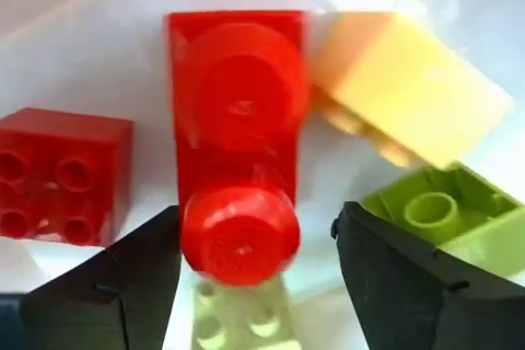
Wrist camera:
compared to the green block near 445,206, the small red two-stud plastic block near 59,152 is more to the left in this shot.
Horizontal move in the image needed to bring the yellow block near 406,96 to the small red two-stud plastic block near 59,152: left.
The way the small red two-stud plastic block near 59,152 must go, vertically in the frame, to land at the green block near 445,206 is down.
Toward the yellow block near 406,96, the small red two-stud plastic block near 59,152 must move in the image in this vertical direction: up.
